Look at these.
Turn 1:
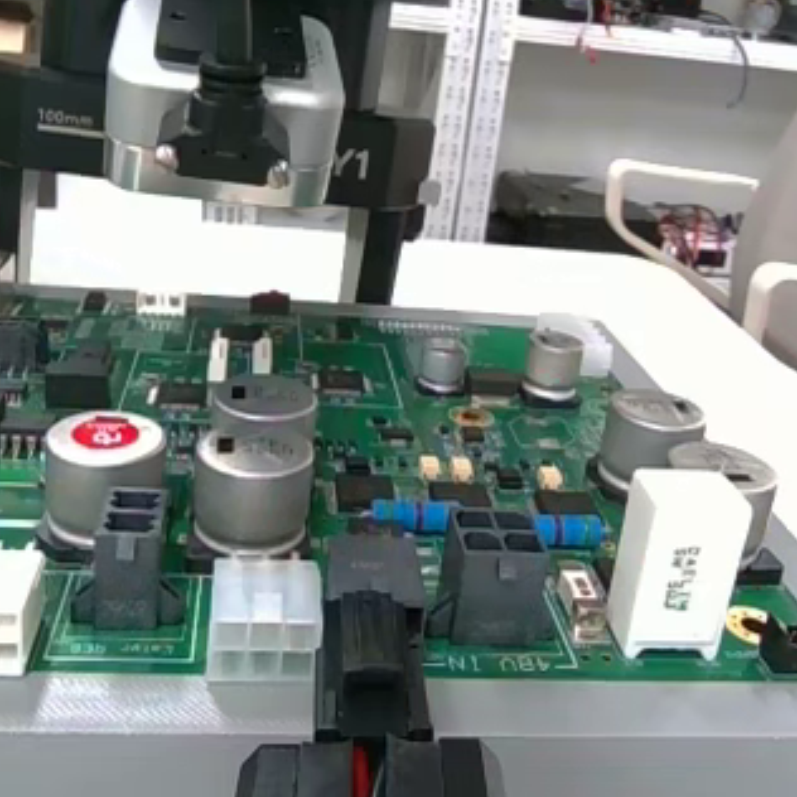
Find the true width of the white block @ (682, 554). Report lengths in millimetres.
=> 18 mm
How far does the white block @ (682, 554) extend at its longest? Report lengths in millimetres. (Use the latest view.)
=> 30 mm
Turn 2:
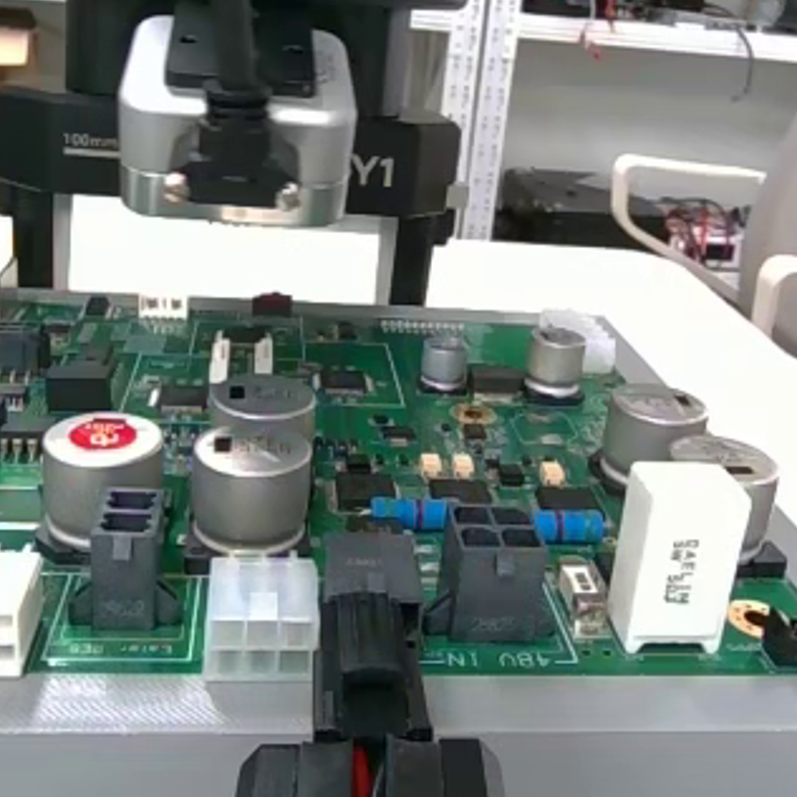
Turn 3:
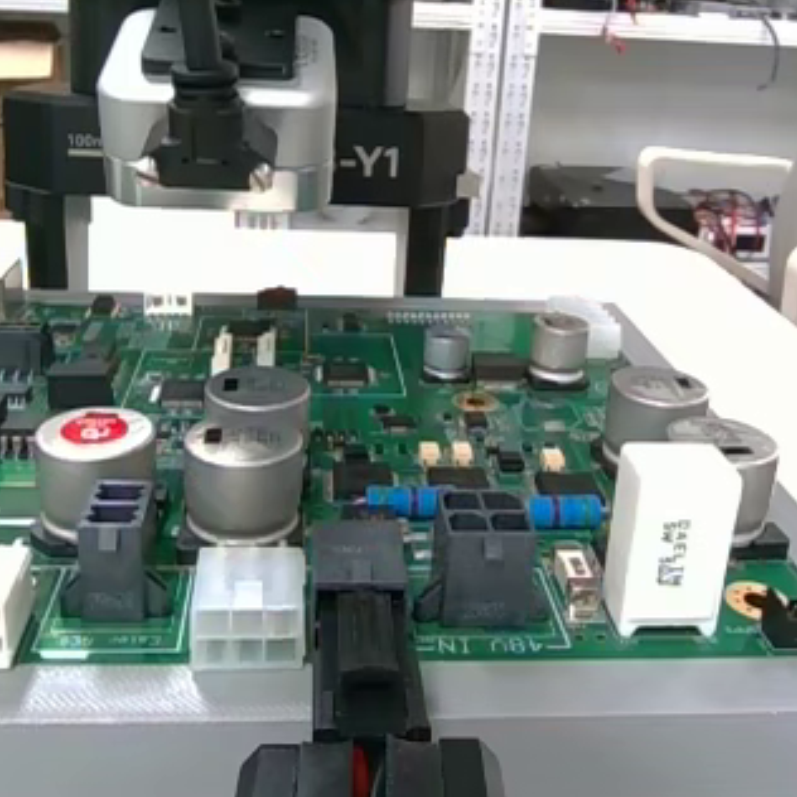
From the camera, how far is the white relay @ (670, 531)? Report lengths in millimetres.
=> 145 mm
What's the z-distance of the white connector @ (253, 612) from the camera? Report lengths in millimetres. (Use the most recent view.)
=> 135 mm
